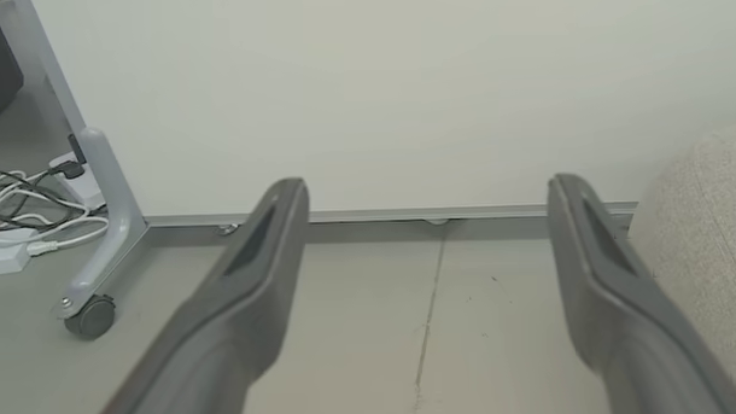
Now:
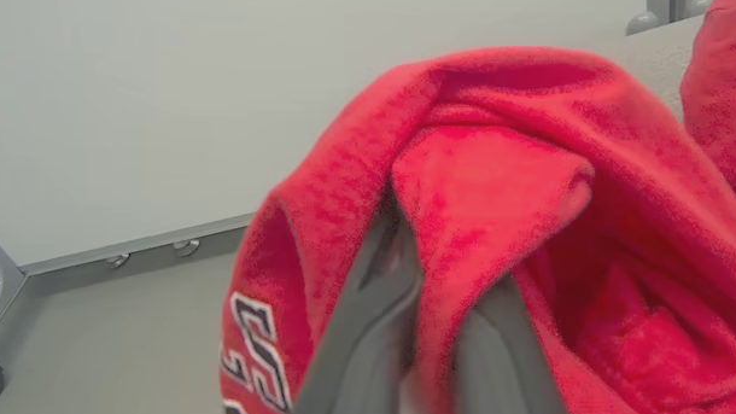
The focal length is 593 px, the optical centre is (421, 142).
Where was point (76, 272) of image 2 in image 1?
[187, 232]
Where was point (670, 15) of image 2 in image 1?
out of view
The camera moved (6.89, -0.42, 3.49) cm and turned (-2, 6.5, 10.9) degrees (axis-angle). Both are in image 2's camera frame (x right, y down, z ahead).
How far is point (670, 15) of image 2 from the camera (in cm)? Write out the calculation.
Same point in image 1: out of view, so can't triangulate
Estimated depth ≈ 75.0 cm
